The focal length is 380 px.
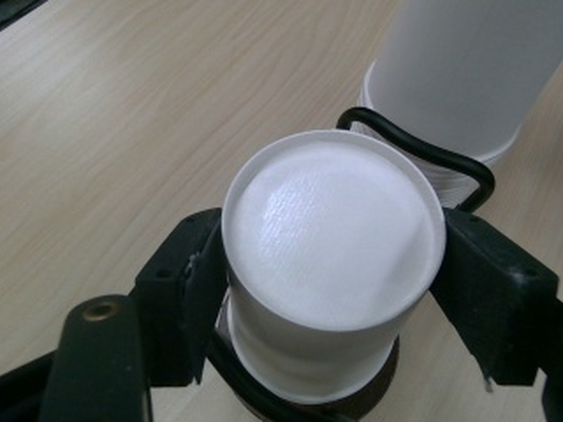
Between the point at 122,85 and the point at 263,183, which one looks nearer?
the point at 263,183

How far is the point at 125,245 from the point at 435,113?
21.1cm

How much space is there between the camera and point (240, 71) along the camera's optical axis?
0.334 meters

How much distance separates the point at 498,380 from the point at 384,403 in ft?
0.551

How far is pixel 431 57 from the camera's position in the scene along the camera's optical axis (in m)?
0.132

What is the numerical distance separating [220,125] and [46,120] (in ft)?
0.453

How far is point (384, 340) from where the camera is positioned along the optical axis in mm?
90

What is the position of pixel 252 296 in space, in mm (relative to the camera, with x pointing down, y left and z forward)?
(18, 6, 82)

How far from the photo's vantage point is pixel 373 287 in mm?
82

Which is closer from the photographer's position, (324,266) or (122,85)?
(324,266)

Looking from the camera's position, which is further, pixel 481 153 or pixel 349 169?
pixel 481 153

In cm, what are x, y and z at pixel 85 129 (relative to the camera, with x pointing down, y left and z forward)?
(-6.4, 15.4, 30.4)

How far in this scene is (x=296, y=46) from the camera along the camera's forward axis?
349mm

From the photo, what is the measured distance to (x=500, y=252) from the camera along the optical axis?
0.245 feet

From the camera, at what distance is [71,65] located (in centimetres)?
33.4

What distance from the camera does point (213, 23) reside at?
0.361 meters

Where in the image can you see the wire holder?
[421, 153]

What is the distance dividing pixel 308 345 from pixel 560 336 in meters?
0.048
